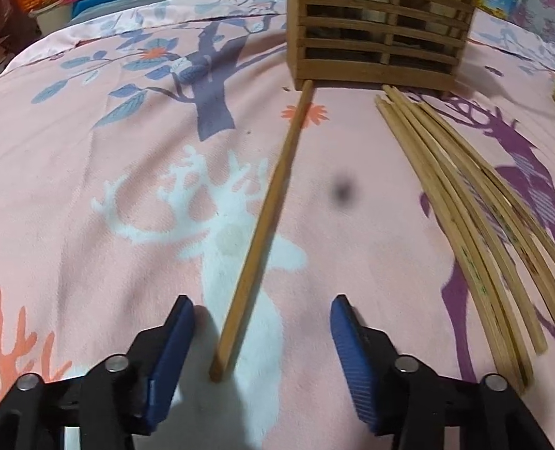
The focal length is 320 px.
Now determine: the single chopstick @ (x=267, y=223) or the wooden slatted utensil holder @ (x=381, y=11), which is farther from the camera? The wooden slatted utensil holder.
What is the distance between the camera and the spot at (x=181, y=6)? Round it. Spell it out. Thirty-three centimetres.
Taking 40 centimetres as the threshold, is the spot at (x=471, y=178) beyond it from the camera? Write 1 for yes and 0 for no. 0
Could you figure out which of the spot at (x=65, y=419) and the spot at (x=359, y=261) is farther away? The spot at (x=359, y=261).
